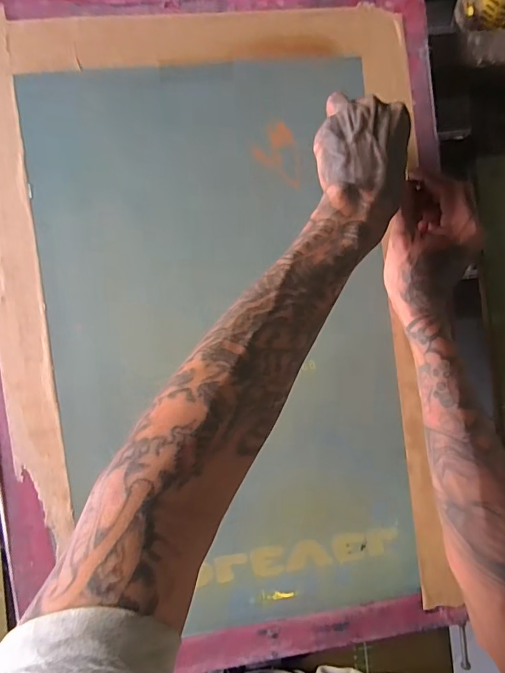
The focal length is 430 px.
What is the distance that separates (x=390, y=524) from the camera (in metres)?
0.424

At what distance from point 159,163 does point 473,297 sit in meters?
0.384

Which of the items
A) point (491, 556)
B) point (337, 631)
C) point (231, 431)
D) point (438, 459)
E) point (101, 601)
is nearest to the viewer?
point (101, 601)

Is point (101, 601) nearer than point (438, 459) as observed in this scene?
Yes

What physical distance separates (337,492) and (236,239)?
0.918 ft

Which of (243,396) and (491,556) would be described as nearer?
(243,396)

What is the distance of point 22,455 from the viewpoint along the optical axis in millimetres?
414

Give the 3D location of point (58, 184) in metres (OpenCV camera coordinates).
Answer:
(-0.178, -0.135, 0.429)

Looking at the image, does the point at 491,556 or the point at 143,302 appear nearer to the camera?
the point at 491,556

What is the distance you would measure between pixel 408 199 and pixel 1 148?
0.379 metres

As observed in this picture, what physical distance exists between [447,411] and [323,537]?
18.2 centimetres

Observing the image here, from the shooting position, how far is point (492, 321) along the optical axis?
1.648 ft

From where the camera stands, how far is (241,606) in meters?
0.412

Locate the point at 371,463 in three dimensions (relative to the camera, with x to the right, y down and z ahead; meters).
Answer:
(0.125, 0.135, 0.425)

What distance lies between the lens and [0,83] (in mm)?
435

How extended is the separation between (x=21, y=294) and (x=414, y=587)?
1.627 ft

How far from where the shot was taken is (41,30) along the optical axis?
43.6 centimetres

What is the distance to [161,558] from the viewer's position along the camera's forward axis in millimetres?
181

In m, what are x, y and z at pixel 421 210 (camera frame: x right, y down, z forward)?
(0.171, -0.120, 0.435)

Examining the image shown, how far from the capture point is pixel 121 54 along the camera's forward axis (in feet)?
1.456

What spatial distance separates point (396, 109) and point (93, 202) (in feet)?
0.912

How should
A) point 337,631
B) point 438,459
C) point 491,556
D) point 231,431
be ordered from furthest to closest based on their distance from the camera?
point 337,631 → point 438,459 → point 491,556 → point 231,431

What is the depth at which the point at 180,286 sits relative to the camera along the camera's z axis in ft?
1.439
